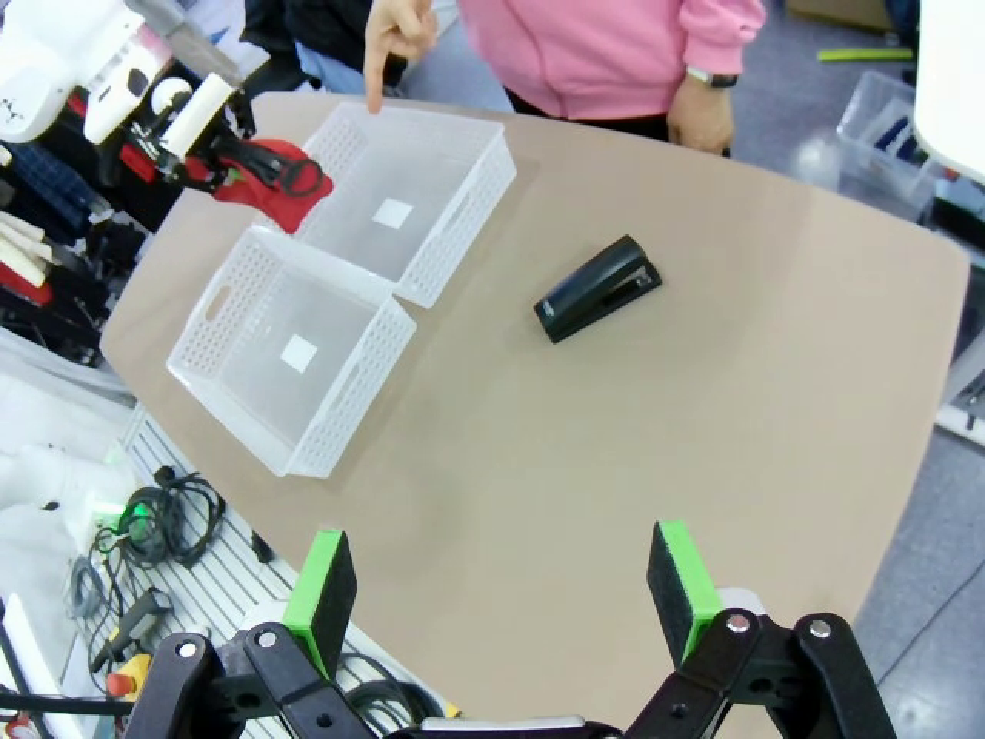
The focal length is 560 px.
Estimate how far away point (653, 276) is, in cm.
49.1
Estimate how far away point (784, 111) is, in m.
1.516
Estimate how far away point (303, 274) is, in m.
0.693
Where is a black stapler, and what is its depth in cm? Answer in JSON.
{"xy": [617, 276], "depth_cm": 47.4}
